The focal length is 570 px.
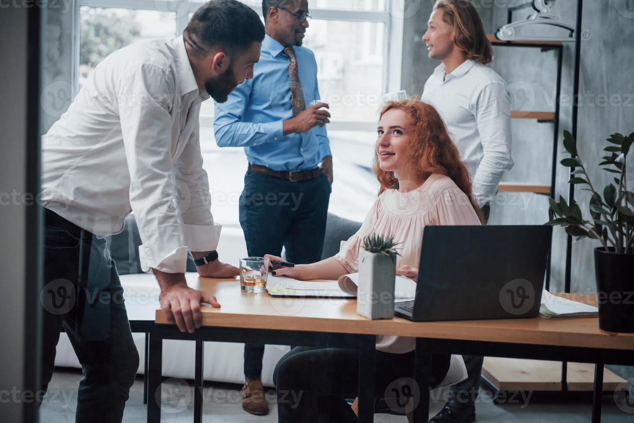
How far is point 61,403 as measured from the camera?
2371mm

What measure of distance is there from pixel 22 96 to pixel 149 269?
0.93 meters

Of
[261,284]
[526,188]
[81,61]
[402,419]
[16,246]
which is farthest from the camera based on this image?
[81,61]

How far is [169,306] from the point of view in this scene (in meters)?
1.14

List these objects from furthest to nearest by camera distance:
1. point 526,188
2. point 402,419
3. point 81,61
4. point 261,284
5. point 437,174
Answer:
point 81,61
point 526,188
point 402,419
point 437,174
point 261,284

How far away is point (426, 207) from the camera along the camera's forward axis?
5.31ft

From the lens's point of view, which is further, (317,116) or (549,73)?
(549,73)

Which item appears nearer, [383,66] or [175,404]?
[175,404]

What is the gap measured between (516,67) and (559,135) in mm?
764

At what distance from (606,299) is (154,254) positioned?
3.00ft

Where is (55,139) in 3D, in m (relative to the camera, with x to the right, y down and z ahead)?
(-0.66, -0.18, 1.42)

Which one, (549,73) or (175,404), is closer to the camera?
(175,404)

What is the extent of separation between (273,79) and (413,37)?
1680 mm

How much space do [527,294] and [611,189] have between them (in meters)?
0.27

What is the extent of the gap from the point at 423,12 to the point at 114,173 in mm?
2958

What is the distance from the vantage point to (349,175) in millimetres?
4121

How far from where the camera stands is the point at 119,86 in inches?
51.1

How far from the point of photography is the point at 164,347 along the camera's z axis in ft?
8.34

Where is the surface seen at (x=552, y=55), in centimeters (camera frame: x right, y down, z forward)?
(129, -86, 312)

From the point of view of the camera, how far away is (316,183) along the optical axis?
2.53 m

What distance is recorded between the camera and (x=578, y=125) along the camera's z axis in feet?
9.34

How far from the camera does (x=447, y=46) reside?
98.1 inches

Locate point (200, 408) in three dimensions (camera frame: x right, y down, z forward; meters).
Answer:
(-0.34, 0.57, 1.65)
